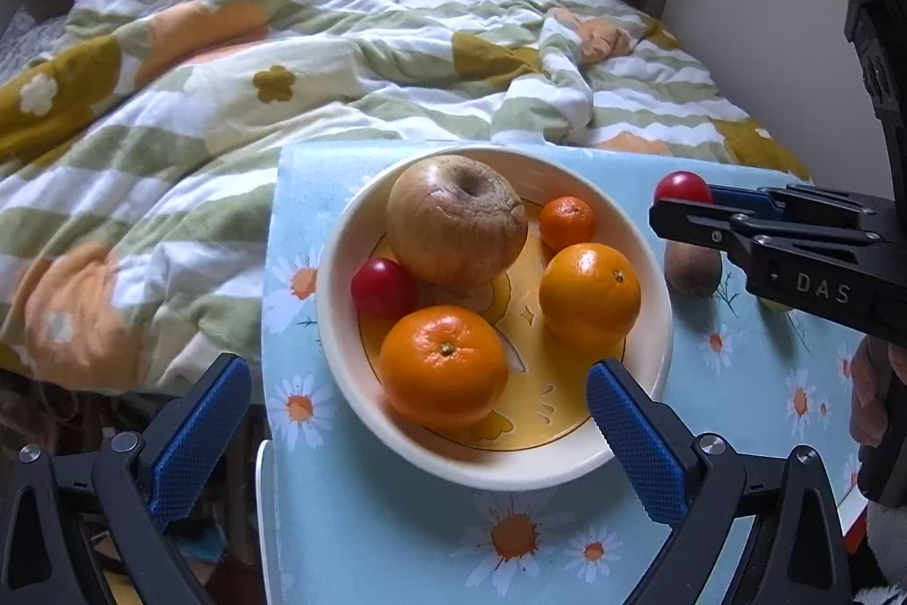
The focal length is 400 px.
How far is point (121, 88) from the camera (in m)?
0.479
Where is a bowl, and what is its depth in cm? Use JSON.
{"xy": [539, 439], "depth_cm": 18.1}
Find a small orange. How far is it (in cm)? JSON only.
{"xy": [442, 366], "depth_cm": 15.5}
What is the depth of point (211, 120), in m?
0.490
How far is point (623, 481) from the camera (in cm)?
17.7
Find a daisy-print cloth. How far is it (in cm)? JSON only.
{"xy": [407, 579], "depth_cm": 14.3}
